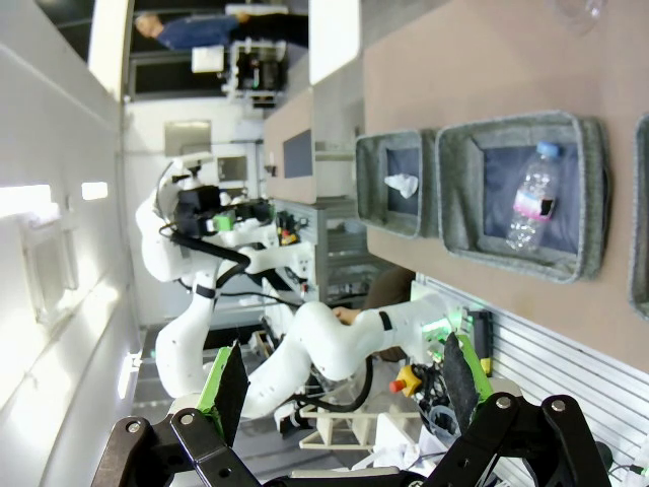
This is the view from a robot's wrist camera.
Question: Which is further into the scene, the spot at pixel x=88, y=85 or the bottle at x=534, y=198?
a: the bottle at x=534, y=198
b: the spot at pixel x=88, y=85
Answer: b

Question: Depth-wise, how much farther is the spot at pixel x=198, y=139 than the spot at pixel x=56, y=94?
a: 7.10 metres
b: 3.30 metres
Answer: b

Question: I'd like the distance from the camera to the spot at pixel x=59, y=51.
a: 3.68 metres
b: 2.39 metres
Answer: b

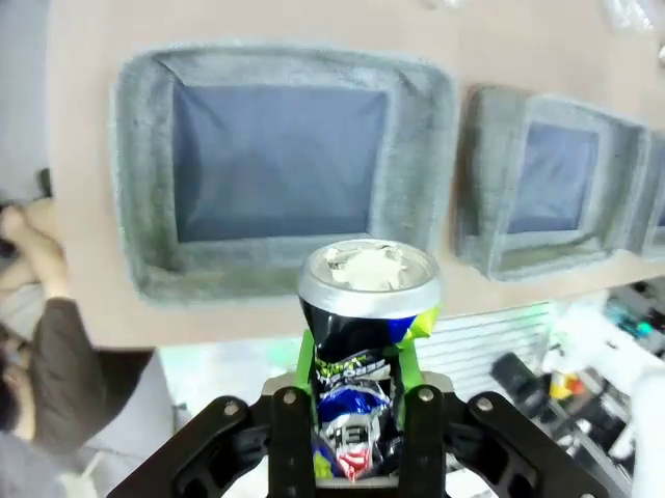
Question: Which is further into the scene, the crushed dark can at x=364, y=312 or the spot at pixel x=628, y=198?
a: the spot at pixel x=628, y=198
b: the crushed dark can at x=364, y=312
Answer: a

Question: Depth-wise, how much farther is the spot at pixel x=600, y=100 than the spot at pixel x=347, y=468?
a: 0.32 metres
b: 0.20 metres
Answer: a

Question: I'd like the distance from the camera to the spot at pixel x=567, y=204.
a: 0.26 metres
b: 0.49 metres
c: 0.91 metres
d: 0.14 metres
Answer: b

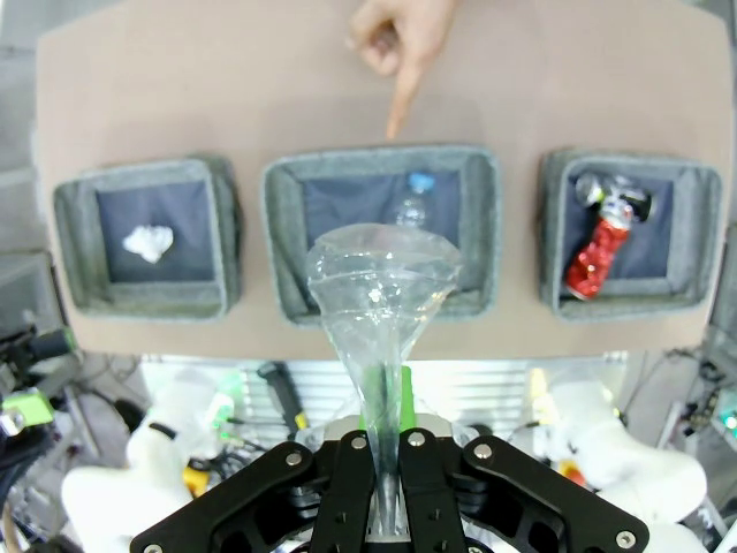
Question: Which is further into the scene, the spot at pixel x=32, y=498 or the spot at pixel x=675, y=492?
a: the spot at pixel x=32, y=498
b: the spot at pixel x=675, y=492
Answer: a

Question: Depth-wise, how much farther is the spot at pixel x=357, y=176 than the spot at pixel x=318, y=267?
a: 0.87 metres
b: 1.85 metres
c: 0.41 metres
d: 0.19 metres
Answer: c

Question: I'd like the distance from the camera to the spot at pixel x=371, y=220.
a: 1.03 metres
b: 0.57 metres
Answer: b

